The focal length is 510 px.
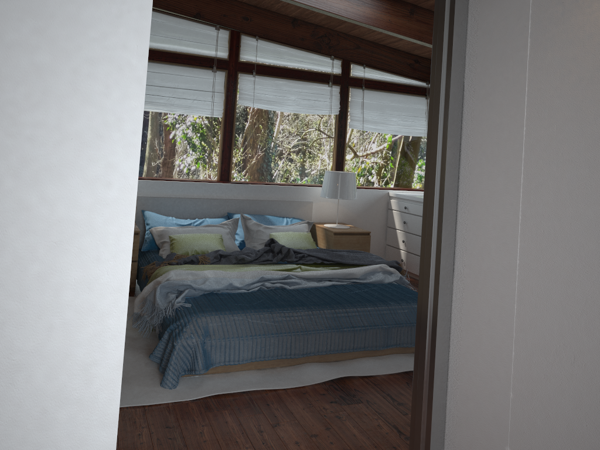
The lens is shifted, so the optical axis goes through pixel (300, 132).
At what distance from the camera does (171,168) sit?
5.25 meters

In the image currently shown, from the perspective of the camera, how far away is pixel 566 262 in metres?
1.14

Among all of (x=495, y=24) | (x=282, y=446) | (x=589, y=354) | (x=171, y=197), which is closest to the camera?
(x=589, y=354)

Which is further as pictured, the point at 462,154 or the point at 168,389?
the point at 168,389

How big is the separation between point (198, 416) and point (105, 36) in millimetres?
2364

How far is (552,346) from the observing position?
3.78 ft

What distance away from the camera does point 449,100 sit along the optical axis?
147 cm

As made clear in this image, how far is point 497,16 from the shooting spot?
1.39 metres

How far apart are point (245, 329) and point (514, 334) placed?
2.00m

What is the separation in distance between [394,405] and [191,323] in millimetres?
1177

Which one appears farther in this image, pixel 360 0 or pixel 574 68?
pixel 360 0

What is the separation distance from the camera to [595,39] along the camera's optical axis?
1117mm

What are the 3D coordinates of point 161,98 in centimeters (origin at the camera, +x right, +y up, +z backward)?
(-140, 34, -517)

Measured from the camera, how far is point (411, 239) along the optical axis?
5.62 metres

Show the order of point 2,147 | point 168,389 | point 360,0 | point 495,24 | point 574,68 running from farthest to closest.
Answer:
point 360,0, point 168,389, point 495,24, point 574,68, point 2,147

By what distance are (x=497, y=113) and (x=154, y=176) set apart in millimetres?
4334

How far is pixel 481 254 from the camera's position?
1373mm

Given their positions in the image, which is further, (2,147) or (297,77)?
(297,77)

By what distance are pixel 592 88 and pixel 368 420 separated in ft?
6.72

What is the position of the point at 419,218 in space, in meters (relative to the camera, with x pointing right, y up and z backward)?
(1.29, -0.93, -5.50)

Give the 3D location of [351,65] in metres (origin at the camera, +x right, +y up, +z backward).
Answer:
(0.61, 0.79, -6.06)

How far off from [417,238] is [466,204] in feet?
14.0

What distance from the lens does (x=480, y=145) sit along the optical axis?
141 cm
